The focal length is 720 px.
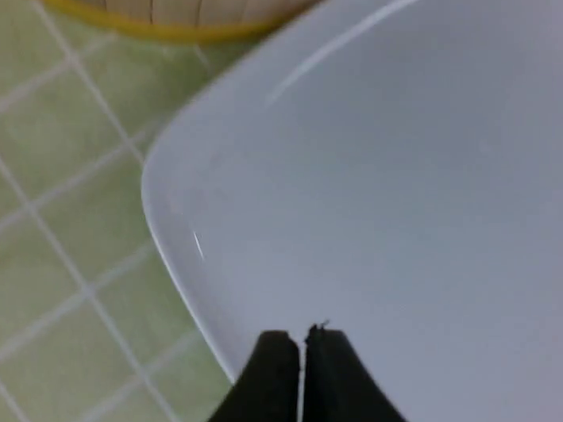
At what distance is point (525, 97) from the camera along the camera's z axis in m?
0.336

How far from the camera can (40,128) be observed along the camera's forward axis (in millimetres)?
299

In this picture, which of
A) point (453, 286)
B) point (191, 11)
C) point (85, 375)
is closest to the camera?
point (191, 11)

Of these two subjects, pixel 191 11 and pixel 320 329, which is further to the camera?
pixel 320 329

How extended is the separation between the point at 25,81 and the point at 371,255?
164 mm

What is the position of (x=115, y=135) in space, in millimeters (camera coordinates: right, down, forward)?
(-70, -32, 304)

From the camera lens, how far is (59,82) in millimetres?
302

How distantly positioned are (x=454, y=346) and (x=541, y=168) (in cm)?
9.3

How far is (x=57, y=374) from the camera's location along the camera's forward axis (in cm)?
29.0

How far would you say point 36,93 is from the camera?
0.300 m

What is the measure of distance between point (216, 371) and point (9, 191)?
113mm

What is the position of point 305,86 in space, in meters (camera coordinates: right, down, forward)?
(0.010, -0.054, 0.311)

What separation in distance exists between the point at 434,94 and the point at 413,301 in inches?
3.72

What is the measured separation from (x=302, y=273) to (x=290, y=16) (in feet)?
0.360

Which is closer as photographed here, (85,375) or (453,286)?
(85,375)

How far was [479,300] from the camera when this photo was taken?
1.058 feet

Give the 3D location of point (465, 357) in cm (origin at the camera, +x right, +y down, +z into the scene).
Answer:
(8.2, 6.5, 31.9)

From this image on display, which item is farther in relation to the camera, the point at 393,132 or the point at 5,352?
the point at 393,132

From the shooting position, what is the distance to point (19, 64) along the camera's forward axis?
30.0 cm

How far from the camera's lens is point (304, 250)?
308 mm

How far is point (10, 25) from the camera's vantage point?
301 mm

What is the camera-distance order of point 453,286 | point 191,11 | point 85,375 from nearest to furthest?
1. point 191,11
2. point 85,375
3. point 453,286

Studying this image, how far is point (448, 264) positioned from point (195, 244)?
114mm
